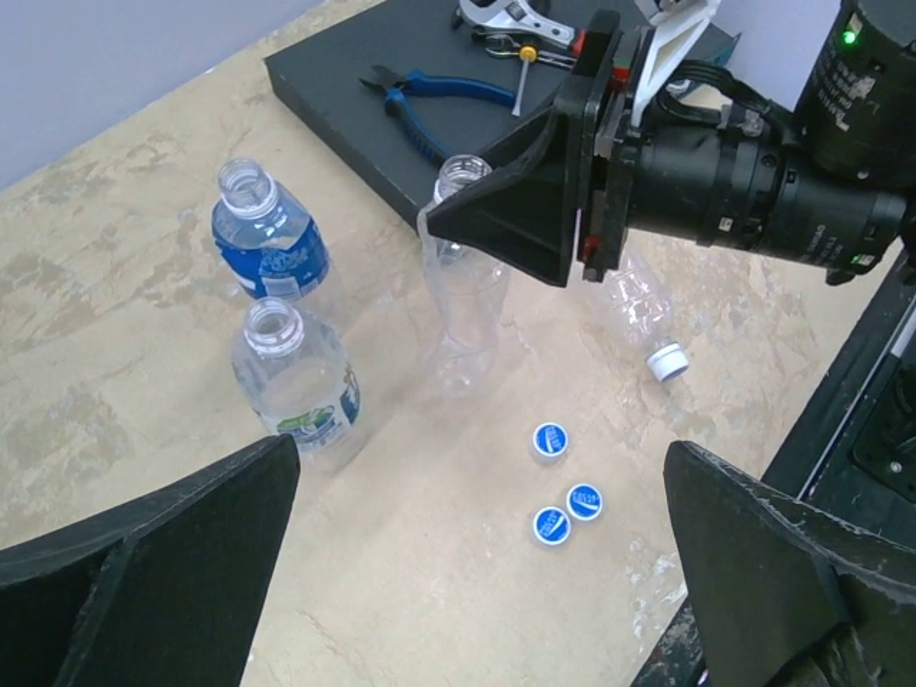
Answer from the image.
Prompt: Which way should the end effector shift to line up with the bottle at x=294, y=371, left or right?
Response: For the bottle at x=294, y=371, it's left.

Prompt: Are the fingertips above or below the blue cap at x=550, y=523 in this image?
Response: The fingertips appear above the blue cap at x=550, y=523 in the image.

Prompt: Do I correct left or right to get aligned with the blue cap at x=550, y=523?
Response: Right, no doubt.

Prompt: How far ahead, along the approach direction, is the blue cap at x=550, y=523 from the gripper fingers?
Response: Looks like 13.8 cm.

